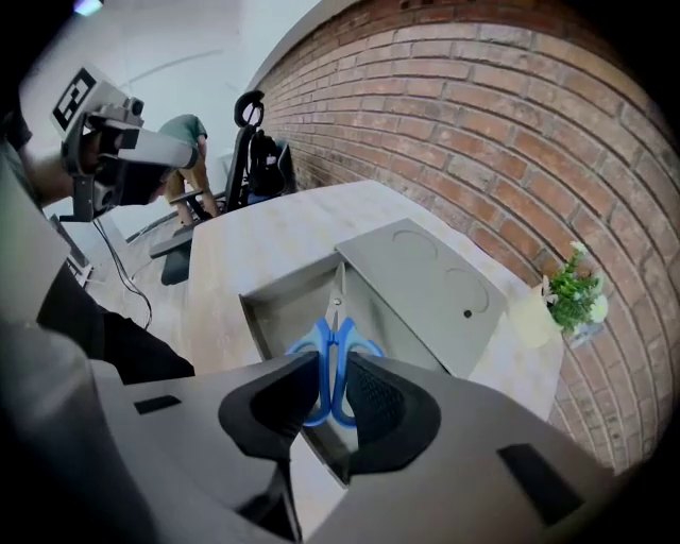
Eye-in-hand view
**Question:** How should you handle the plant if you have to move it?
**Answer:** Hold the pot gently and keep it upright.

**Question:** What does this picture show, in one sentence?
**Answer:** It shows a gripper holding a pair of blue-handled scissors above an open grey box on a table beside a brick wall.

**Question:** How long would a straight line from the point at (254, 302) to the open grey box seen at (278, 302) be? No need to be exact. Reply in plain English.
**Answer:** It's about 34mm.

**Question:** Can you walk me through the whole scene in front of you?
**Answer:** My gripper is holding blue-handled scissors over an open grey box on a light-coloured table. A red brick wall runs along the right side. On the left there is another gripper-like device, and a person is bending over in the background.

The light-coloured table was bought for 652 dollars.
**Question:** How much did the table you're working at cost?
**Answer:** 652 dollars

**Question:** Give me the range from the camera to the open grey box seen at (278, 302). No need to be exact. Reply in plain English.
**Answer:** It's roughly 221mm from the lens.

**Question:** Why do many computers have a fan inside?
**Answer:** The fan moves air through the computer to keep its parts from overheating.

